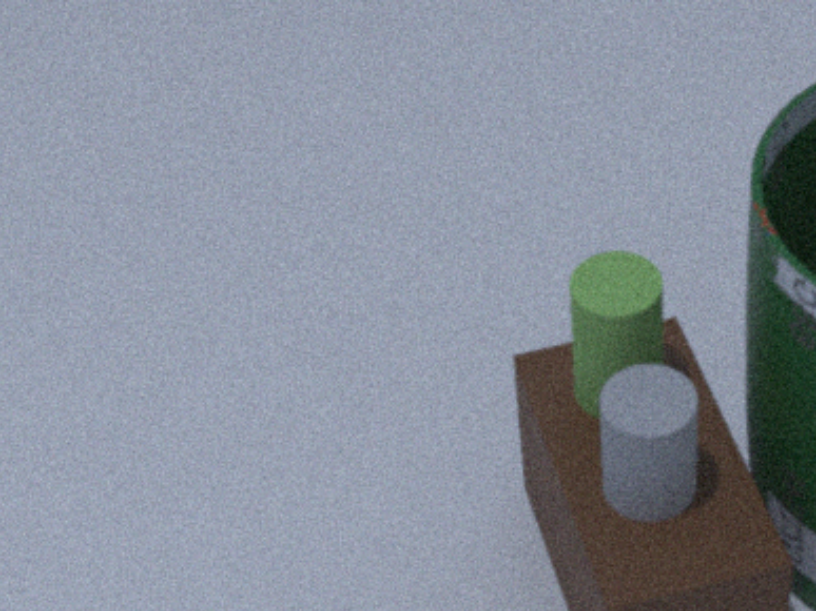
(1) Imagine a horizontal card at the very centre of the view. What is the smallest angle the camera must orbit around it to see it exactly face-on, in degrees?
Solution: 45
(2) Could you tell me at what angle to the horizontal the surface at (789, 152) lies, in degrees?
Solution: 90
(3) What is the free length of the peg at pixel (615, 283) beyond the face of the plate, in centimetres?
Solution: 3.1
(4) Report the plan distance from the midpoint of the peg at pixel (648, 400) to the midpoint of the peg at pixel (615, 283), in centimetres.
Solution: 2.7
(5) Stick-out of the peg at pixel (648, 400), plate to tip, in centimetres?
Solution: 2.6
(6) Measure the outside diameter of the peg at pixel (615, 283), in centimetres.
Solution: 1.8
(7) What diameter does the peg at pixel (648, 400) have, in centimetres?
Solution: 1.8
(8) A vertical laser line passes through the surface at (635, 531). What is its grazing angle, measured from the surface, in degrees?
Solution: 88
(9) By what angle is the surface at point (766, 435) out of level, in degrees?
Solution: 88
